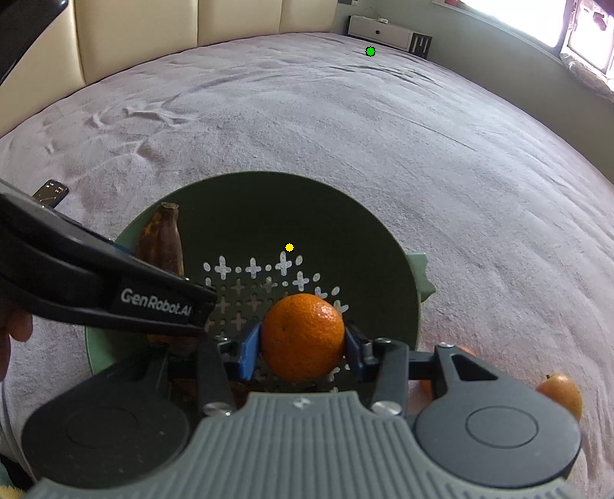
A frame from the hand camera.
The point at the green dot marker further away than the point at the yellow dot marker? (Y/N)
Y
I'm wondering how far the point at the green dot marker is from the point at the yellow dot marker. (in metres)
1.230 metres
